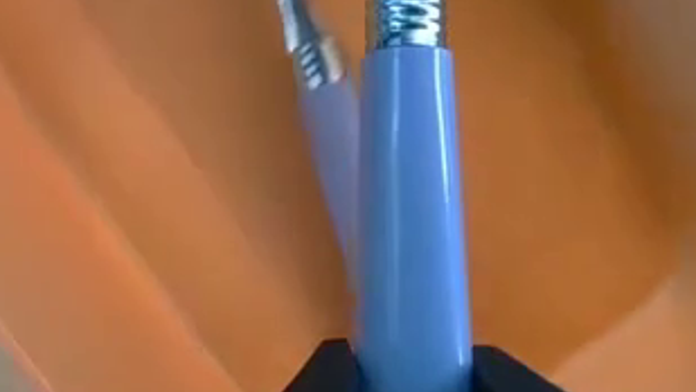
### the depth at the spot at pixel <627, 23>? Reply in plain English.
The spot at pixel <627, 23> sits about 151 millimeters away.

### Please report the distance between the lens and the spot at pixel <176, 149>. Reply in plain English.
The spot at pixel <176, 149> sits about 160 millimeters away.

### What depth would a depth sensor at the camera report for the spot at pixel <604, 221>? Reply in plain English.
It's about 171 millimeters away.

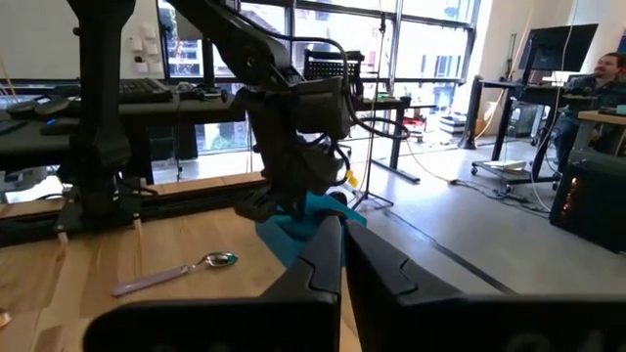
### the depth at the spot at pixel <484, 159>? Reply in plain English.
The spot at pixel <484, 159> sits about 3911 millimeters away.

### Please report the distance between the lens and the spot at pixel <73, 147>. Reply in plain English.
The spot at pixel <73, 147> sits about 491 millimeters away.

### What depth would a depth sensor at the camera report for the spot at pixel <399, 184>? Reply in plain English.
It's about 3151 millimeters away.

